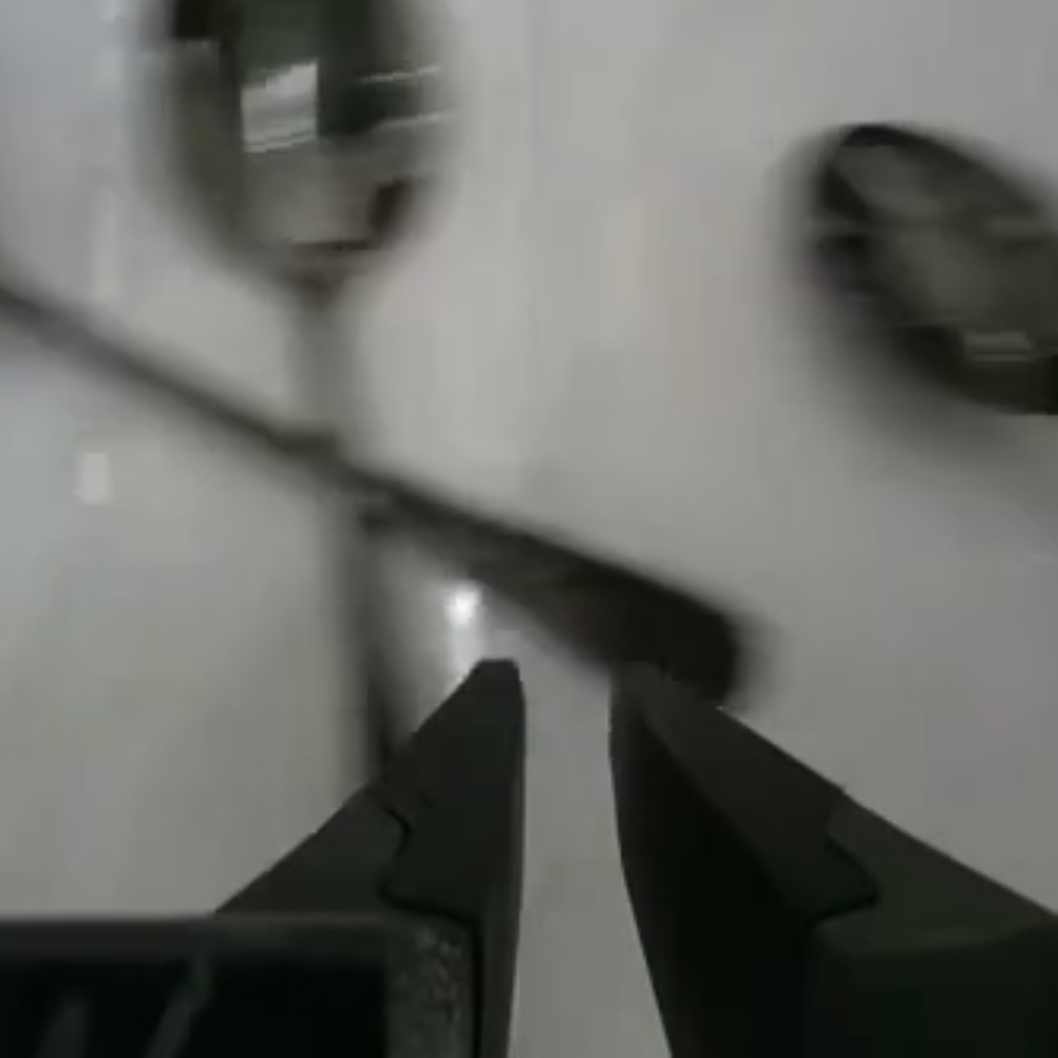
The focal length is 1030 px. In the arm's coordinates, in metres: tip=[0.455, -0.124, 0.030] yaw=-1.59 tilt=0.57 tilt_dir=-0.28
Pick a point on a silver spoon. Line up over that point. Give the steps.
Silver spoon: pixel (302, 77)
Where the gripper would land: (520, 709)
Error right in the picture ≈ -0.031 m
Error up in the picture ≈ 0.085 m
Picture right, in the arm's axes = (cos(yaw), sin(yaw)) = (cos(-1.59), sin(-1.59)) = (-0.019, -1.000)
Picture up, in the arm's axes = (-sin(yaw), cos(yaw)) = (1.000, -0.019)
Move = error right × picture right + error up × picture up = -0.031 × (-0.019, -1.000) + 0.085 × (1.000, -0.019) = (0.086, 0.029) m
Goal = tip + move = (0.455, -0.124) + (0.086, 0.029) = (0.541, -0.095) m
Length of the move = √(0.086² + 0.029²) = 0.091 m
Already lined up (within 0.02 m)? 0.091 ≥ 0.02, so no
